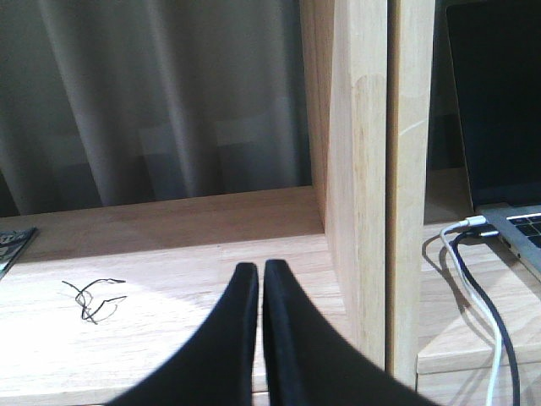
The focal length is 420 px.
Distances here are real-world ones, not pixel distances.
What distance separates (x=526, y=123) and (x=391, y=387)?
477 mm

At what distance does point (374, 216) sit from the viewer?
0.823 feet

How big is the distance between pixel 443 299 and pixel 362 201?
0.161 m

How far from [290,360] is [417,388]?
0.292 metres

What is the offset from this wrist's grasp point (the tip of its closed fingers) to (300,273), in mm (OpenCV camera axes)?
(37, 54, 281)

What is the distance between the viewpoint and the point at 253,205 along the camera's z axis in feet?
1.827

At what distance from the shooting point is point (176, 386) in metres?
0.063

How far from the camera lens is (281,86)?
601 millimetres

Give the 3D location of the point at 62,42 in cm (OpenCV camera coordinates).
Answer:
(-26.4, -19.1, 56.4)

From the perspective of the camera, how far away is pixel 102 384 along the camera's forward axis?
30.7 centimetres

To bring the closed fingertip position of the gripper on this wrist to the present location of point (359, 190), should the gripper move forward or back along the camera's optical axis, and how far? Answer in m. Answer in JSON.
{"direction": "forward", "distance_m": 0.127}

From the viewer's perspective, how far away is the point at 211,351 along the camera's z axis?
7.4cm

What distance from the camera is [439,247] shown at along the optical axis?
410 mm

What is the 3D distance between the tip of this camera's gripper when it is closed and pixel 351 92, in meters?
0.134

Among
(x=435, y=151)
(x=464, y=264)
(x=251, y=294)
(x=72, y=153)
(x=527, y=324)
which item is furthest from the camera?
(x=72, y=153)

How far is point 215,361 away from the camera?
7.0cm

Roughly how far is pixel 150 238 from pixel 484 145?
38.8cm

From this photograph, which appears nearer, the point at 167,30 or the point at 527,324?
the point at 527,324

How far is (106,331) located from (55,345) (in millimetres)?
41

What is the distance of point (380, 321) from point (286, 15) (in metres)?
0.421

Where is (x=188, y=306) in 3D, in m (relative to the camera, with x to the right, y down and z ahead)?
(-0.066, 0.109, 0.378)

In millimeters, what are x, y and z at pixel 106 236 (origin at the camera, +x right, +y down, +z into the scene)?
(-188, 61, 510)

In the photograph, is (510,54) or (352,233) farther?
(510,54)

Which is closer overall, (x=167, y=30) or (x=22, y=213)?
(x=167, y=30)

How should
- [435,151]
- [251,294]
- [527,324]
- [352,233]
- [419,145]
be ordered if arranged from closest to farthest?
[251,294], [419,145], [352,233], [527,324], [435,151]

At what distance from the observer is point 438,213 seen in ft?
1.542

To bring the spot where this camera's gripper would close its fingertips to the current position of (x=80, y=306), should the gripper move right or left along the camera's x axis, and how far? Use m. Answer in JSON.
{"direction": "left", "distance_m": 0.166}
